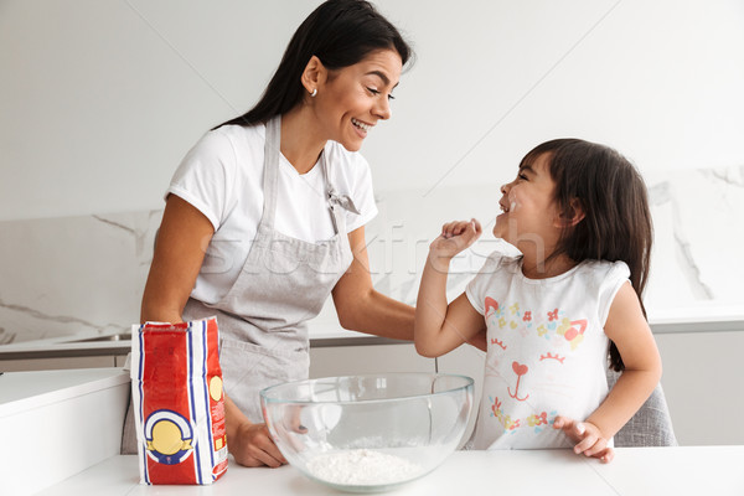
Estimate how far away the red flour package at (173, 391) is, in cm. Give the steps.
Opposite edges: (171, 323), (183, 485)
Physical size ≈ 18.7 cm
Size in the image = √((183 − 171)² + (485 − 323)²) = 162 px
Focal length ≈ 680 px
Distance from the camera = focal length × physical size / size in the image = 680 × 18.7 / 162 = 78.5 cm
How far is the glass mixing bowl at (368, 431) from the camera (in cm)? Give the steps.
Opposite edges: (261, 408), (473, 408)
Physical size ≈ 22.3 cm
Size in the image = 473 − 261 = 212 px
Distance from the camera = focal length × physical size / size in the image = 680 × 22.3 / 212 = 71.5 cm
